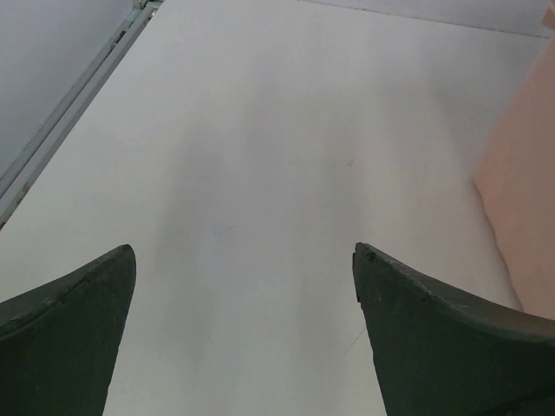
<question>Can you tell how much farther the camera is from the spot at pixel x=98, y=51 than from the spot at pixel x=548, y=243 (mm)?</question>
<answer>194 millimetres behind.</answer>
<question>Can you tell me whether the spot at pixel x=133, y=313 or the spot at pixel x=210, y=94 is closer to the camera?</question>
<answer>The spot at pixel x=133, y=313 is closer.</answer>
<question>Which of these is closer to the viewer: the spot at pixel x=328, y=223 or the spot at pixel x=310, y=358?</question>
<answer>The spot at pixel x=310, y=358 is nearer the lens.</answer>
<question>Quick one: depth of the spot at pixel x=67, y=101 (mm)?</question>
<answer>Approximately 368 millimetres.</answer>
